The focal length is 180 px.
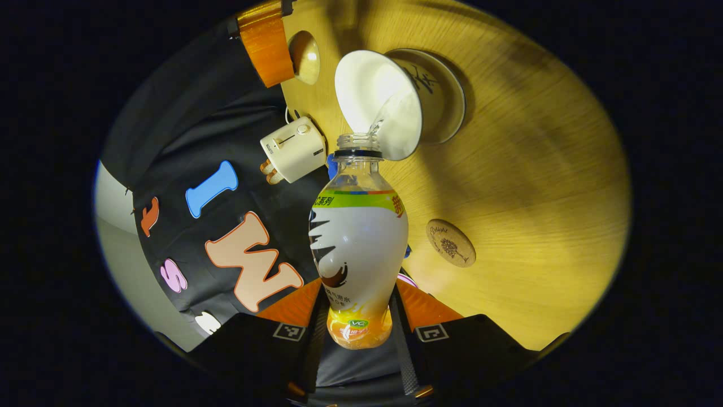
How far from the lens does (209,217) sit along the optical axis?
0.584 metres

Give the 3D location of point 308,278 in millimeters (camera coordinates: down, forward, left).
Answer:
(289, 579, 183)

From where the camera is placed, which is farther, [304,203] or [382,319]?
[304,203]

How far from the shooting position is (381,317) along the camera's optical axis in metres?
0.108

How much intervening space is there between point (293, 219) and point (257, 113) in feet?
1.868

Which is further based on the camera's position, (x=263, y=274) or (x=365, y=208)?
(x=263, y=274)

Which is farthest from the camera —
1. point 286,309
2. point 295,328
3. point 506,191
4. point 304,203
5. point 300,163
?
point 304,203

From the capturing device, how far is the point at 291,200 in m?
0.642

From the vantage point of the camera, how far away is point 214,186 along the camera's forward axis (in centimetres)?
60.6

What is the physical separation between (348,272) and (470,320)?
7.3cm

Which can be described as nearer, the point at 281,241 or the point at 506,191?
the point at 506,191

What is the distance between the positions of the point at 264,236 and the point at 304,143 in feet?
1.340

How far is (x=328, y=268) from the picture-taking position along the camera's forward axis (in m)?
0.090

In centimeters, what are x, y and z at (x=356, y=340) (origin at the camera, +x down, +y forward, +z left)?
(12.1, 10.8, 0.2)

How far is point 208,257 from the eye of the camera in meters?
0.543

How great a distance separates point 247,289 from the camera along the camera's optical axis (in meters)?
0.536

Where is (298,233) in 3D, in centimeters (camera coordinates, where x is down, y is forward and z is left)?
(10.5, 61.4, 21.8)

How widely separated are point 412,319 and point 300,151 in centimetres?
46.0

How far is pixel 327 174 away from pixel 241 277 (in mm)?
582

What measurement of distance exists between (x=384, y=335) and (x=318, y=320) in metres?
0.074

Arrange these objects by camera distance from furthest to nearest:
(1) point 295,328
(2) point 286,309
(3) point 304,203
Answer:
(3) point 304,203 > (2) point 286,309 > (1) point 295,328

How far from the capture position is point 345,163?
9.8 cm

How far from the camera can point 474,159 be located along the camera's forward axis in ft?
0.400
